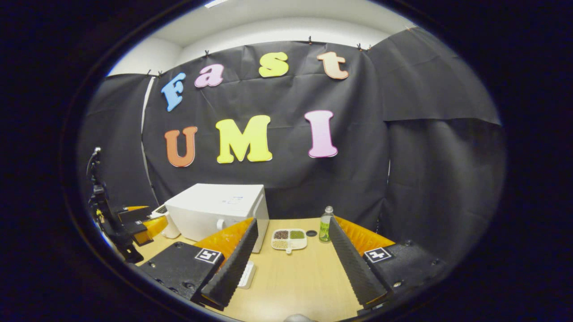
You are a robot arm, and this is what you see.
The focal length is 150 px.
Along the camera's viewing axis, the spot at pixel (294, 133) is 0.809 m out.
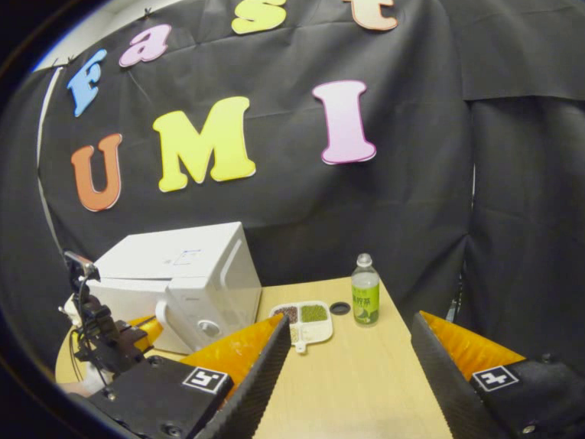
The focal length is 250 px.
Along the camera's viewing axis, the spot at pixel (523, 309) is 0.434 m out.
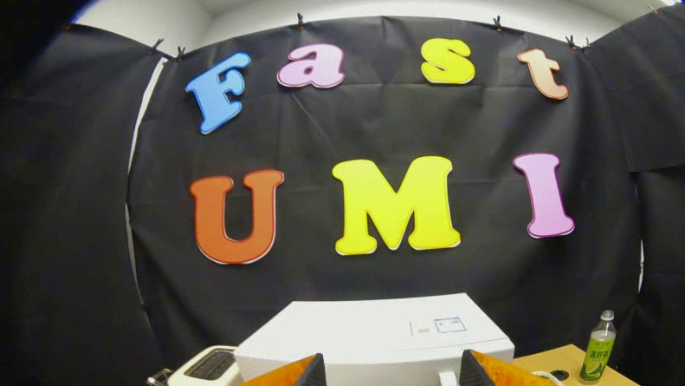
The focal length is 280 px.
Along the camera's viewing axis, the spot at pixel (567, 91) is 0.722 m out.
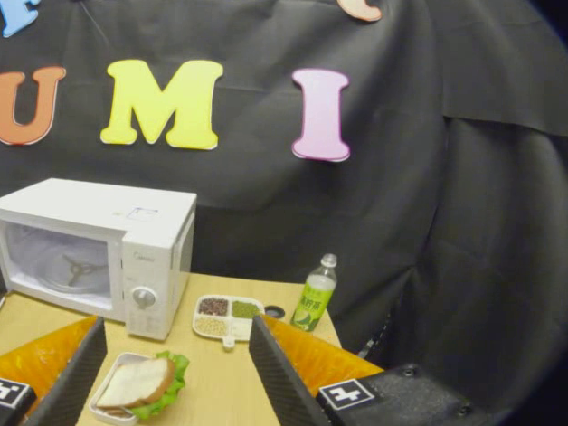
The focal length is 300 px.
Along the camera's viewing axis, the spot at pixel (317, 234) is 0.900 m out.
